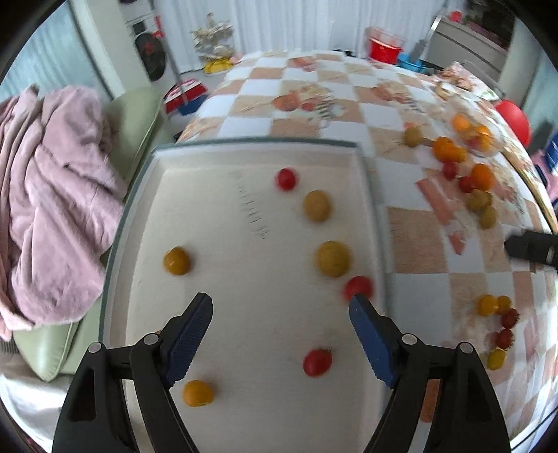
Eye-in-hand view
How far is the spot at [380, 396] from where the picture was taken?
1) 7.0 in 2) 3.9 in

2

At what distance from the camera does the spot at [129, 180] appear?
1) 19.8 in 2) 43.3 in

1

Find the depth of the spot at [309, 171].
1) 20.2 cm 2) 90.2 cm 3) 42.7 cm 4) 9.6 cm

1

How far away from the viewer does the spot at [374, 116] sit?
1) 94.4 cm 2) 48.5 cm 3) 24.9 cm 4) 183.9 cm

3

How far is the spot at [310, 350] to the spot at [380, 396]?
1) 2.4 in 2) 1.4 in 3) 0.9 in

1

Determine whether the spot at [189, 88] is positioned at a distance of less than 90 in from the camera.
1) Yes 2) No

1

